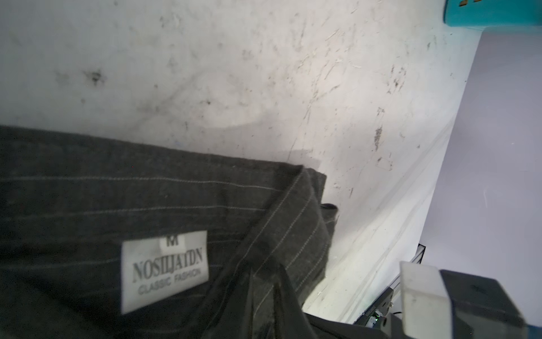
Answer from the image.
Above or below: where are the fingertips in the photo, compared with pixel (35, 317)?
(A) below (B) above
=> B
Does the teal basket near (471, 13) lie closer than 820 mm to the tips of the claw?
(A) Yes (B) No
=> A
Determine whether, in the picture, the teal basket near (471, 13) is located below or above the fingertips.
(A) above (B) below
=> A
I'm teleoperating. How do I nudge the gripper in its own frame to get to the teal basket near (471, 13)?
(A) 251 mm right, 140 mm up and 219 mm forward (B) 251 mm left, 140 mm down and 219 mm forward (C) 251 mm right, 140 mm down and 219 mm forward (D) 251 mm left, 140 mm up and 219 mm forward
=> A
